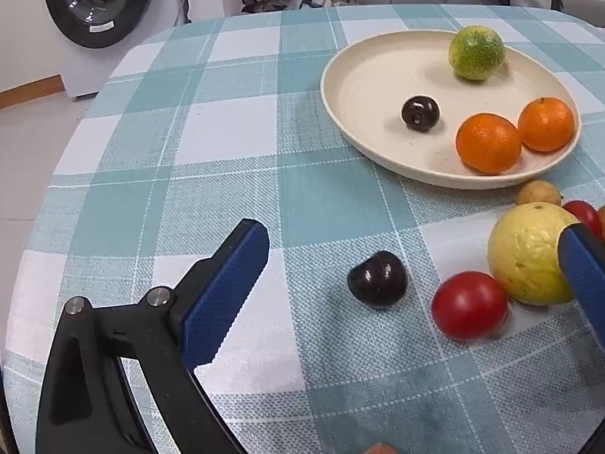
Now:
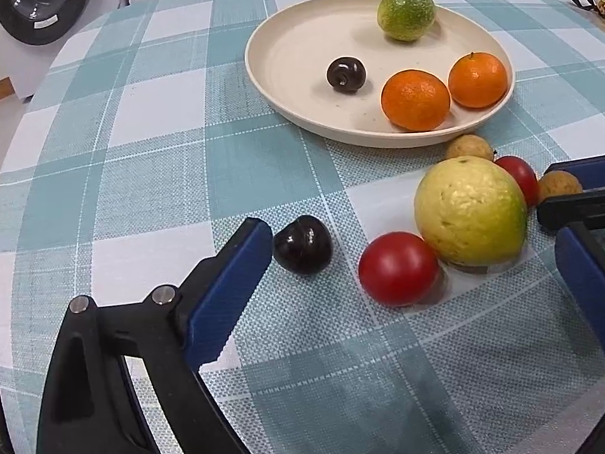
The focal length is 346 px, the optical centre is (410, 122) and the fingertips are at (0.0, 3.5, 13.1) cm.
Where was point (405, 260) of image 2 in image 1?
[477, 298]
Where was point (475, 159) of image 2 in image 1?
[548, 205]
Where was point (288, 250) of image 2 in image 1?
[366, 284]
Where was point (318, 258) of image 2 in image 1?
[394, 292]
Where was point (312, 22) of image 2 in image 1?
[384, 57]
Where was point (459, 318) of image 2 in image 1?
[519, 354]
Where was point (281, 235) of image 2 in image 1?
[358, 269]
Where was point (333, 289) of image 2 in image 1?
[403, 321]
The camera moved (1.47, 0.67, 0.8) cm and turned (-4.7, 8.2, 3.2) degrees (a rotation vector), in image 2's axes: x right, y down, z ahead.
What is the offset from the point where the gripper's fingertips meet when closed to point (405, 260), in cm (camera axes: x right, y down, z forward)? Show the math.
In image 1: (477, 298)
Lens distortion: too large to triangulate
Depth by eye ≈ 12.3 cm
Right of the camera ≈ -0.2 cm
Down from the camera ≈ 5.2 cm
Offset = (right, down, depth) - fingertips = (-0.2, 5.2, 12.3) - (0.0, 3.5, 13.1) = (-0.2, 1.7, -0.8) cm
Would the fingertips close on that exact spot? maybe
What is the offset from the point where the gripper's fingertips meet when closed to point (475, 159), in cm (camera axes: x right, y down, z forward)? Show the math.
In image 1: (548, 205)
Lens distortion: too large to triangulate
Depth by eye ≈ 14.8 cm
Right of the camera = (x - centre x) · depth / focal length = (475 - 410) · 14.8 / 346 = 2.8 cm
Down from the camera = (y - centre y) · depth / focal length = (159 - 122) · 14.8 / 346 = 1.6 cm
Offset = (right, down, depth) - fingertips = (2.8, 1.6, 14.8) - (0.0, 3.5, 13.1) = (2.8, -1.9, 1.7) cm
Would the fingertips close on that exact spot? no
